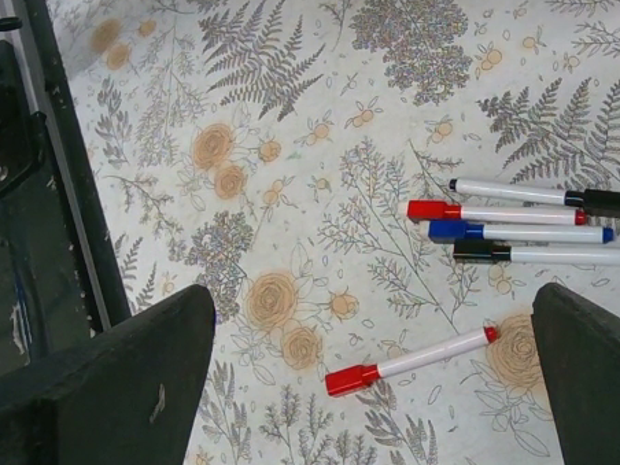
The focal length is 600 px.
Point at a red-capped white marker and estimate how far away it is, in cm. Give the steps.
Location: (355, 376)
Edge pixels: (327, 387), (499, 333)
Size in pixels = √((499 − 327)² + (387 − 333)²) = 180 px
Physical size ≈ 10.6 cm
Distance = focal length × physical size / size in pixels = 600 × 10.6 / 180 = 35.3 cm
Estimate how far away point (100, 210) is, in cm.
50.5
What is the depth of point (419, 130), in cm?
40.4
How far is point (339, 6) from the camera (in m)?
0.473
